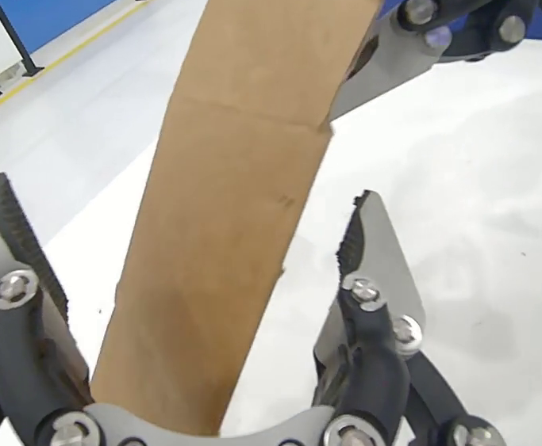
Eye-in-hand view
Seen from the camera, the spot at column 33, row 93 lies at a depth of 238.1cm.
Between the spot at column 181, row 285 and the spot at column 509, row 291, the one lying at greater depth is the spot at column 509, row 291.
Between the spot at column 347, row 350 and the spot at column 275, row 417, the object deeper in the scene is the spot at column 275, row 417.
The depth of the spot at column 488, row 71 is 52.3cm.
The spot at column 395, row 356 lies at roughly 8.2cm from the camera.
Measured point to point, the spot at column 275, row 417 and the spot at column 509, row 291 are 20.7cm apart.
